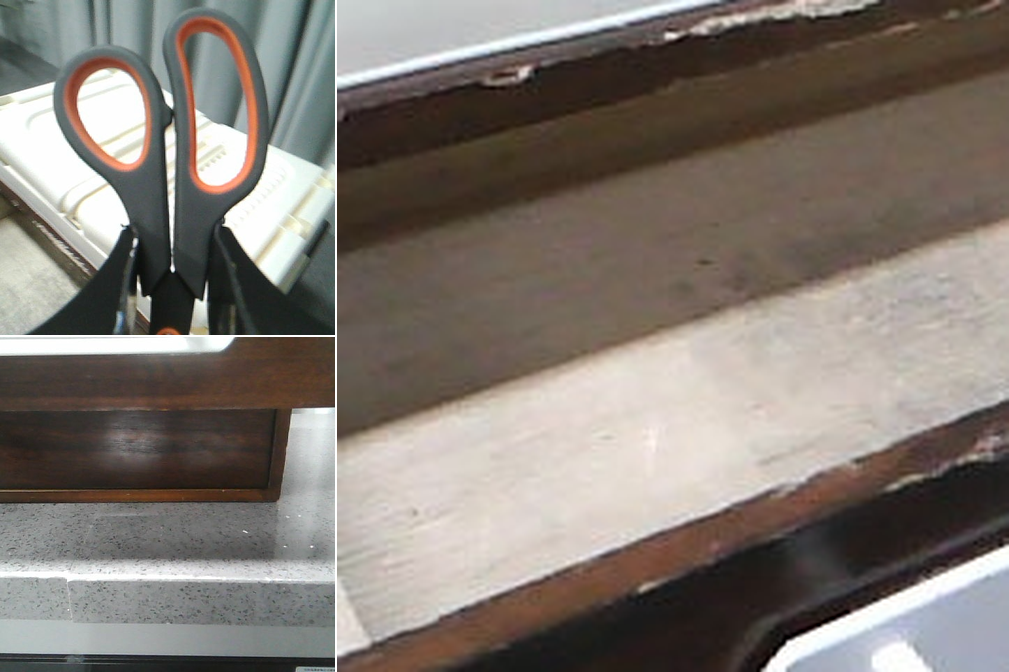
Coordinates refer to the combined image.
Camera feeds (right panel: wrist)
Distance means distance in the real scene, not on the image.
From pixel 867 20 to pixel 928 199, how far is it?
94 mm

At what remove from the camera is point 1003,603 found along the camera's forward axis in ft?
0.79

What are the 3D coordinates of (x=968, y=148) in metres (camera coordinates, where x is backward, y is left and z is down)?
(-0.445, -0.085, -0.054)

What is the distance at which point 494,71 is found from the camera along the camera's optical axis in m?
0.31

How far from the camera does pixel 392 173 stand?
0.42 m

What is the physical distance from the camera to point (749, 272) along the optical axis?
40.0 centimetres

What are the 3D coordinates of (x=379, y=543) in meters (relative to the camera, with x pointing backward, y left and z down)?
(-0.326, 0.060, 0.043)

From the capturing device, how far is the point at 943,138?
451mm

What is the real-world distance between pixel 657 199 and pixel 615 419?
3.77 inches

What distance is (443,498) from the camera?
0.34 meters

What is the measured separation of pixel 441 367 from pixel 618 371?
42 millimetres

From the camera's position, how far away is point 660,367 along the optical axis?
14.49 inches

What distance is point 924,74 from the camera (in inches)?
19.00

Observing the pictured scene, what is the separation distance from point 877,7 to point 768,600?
0.16 meters

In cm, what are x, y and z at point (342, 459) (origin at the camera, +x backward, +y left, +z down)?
(-34.7, 7.2, 2.7)

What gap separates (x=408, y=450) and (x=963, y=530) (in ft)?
0.50

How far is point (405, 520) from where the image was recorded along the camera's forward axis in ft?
1.08
